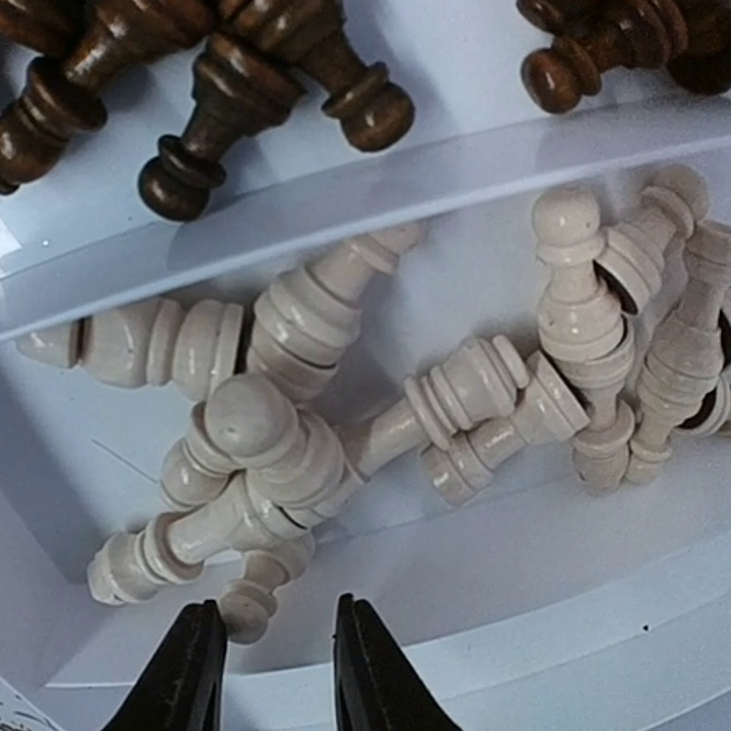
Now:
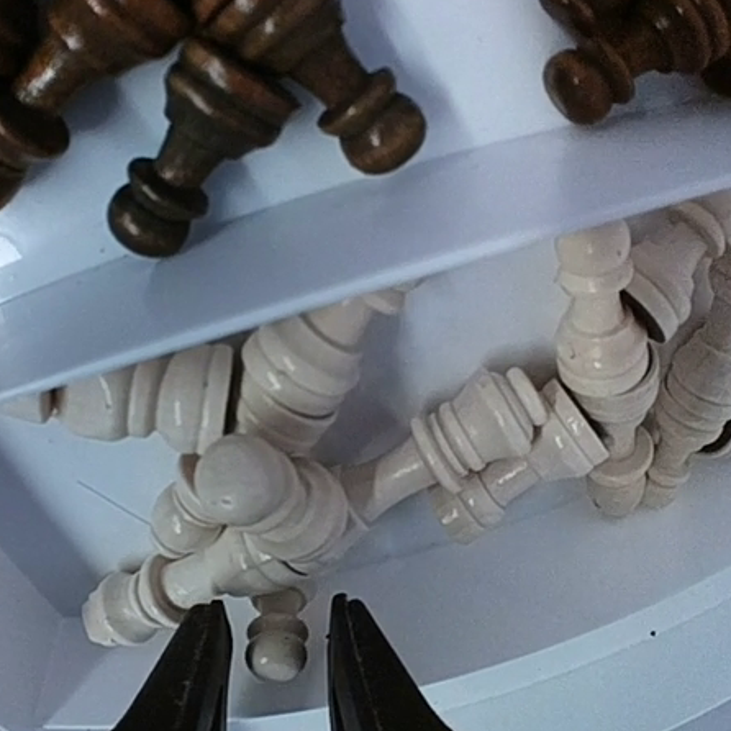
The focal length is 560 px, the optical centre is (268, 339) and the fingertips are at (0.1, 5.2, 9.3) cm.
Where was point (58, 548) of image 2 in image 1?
[70, 509]
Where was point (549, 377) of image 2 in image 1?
[533, 349]
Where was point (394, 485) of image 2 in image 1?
[388, 442]
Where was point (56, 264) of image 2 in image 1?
[88, 230]
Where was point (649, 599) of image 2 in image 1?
[632, 567]
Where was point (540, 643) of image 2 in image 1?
[526, 606]
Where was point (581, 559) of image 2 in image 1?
[566, 530]
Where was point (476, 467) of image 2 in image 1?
[464, 426]
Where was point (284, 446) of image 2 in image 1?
[288, 392]
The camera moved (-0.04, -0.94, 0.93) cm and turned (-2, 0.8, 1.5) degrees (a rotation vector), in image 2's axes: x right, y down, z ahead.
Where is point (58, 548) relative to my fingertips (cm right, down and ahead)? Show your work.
Same point in image 1: (70, 509)
Lens distortion: too large to triangulate
Depth by eye ≈ 11.1 cm
Right of the camera ≈ -4.6 cm
Down from the camera ≈ 4.6 cm
From the fingertips = (right, down, depth) - fingertips = (-4.6, 4.6, 11.1) - (0.1, 5.2, 9.3) = (-4.7, -0.6, 1.8) cm
Between the fingers? no
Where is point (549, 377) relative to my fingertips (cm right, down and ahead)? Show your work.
Same point in image 1: (533, 349)
Lens distortion: large, but it mostly cancels out here
With the camera's turn undone = (533, 349) rotated by (2, -0.8, -1.5) degrees = (523, 323)
Disparity in y = 323 - 377 = -54 px
Pixels from centre = 323 - 339 = -16 px
Depth = (focal length * move down - pixels from centre * move ahead) / disparity = (560 * (-0.94) - (-16) * 0.93) / (-54) = (-526.4 - (-14.88)) / (-54) = -511.52 / (-54) = 9.5 cm
Right of the camera ≈ 5.2 cm
Down from the camera ≈ 0.7 cm
From the fingertips = (right, down, depth) - fingertips = (5.2, 0.7, 9.5) - (0.1, 5.2, 9.3) = (5.1, -4.5, 0.2) cm
Between the fingers? no
